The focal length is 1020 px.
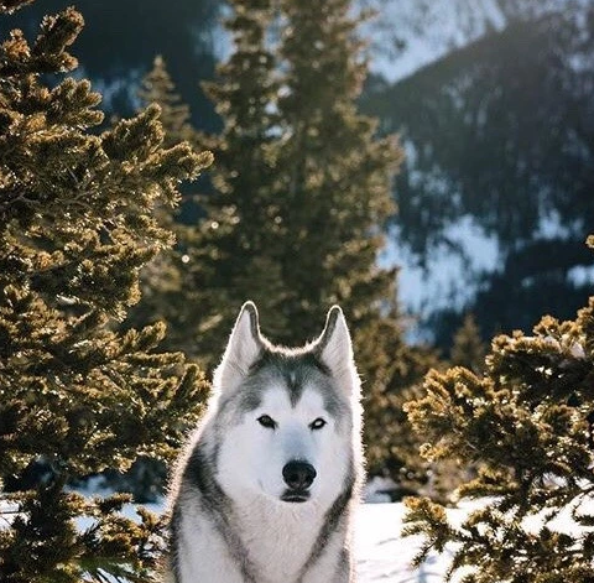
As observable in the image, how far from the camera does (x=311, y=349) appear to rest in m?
6.69

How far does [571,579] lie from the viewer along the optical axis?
22.7 ft

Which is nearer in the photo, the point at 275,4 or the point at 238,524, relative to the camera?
the point at 238,524

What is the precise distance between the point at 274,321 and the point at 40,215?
60.1 ft

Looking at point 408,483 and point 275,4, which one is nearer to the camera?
point 408,483

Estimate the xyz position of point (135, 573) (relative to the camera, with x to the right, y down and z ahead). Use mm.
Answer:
(-1156, 2020, 7205)

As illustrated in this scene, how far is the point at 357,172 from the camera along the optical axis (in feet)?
99.6

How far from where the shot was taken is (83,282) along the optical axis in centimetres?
740

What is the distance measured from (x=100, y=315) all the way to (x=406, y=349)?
2527 centimetres

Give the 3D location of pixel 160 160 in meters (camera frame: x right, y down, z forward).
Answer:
(-0.97, -0.93, 7.18)

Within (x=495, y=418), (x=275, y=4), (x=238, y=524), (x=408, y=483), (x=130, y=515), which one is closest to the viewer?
(x=238, y=524)

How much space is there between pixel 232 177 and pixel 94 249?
69.3 ft

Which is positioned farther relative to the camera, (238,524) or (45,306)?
(45,306)

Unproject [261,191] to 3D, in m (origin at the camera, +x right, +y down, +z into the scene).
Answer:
(-0.98, -2.79, 28.35)

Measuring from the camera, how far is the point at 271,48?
30.3 meters

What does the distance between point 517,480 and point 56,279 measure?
362 cm

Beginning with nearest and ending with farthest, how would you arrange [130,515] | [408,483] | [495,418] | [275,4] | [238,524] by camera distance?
[238,524], [495,418], [130,515], [408,483], [275,4]

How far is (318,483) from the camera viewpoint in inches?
234

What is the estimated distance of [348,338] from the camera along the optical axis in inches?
265

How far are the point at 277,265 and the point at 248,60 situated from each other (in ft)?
22.6

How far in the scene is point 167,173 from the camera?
7194 millimetres

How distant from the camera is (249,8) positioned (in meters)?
29.9

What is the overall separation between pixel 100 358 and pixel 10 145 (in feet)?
5.28
